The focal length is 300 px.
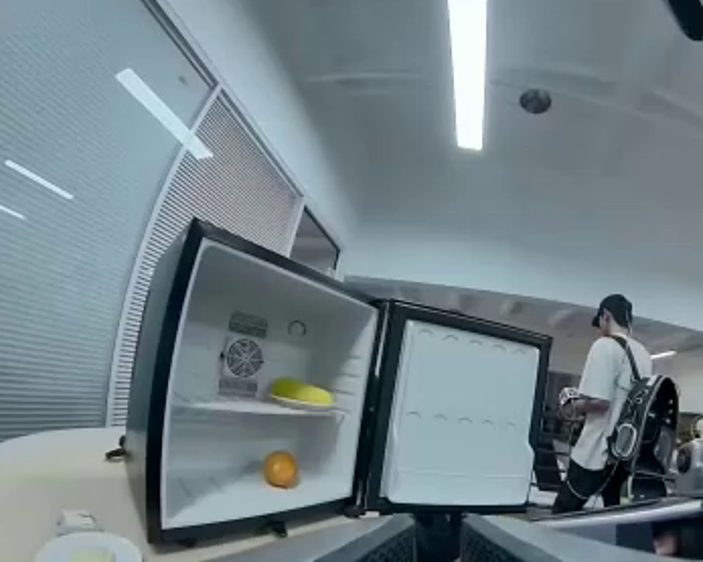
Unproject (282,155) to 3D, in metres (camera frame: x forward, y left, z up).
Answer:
(2.349, 0.523, 0.930)

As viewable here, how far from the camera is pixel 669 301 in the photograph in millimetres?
2115

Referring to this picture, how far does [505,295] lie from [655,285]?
167.9 centimetres

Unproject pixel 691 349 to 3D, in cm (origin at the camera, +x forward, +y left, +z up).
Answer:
(246.2, -453.3, -64.4)

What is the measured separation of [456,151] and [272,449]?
3.276 meters

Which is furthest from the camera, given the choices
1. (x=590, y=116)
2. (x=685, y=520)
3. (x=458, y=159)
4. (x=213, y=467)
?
(x=458, y=159)

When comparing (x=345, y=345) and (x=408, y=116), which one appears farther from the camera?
(x=408, y=116)

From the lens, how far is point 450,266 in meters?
3.034

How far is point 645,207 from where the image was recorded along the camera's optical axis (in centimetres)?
244.0

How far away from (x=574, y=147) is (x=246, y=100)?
2829 mm

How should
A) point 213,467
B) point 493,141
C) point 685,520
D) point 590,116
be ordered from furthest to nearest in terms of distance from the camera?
point 493,141 → point 590,116 → point 213,467 → point 685,520

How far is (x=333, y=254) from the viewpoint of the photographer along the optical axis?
344.2cm

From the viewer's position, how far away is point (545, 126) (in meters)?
2.486

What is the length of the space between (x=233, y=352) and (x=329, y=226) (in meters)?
2.573

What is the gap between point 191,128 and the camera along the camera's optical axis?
5.213 ft

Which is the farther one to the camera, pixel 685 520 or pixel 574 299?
pixel 574 299

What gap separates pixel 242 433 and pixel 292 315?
297mm

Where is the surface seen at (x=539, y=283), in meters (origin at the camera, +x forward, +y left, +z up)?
(2.663, -1.824, 0.055)

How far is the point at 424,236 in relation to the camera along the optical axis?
3233mm

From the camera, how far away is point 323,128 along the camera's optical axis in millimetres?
2807

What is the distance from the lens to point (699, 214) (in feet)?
7.078

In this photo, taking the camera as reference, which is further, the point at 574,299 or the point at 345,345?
the point at 574,299

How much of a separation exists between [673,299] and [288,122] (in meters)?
3.953
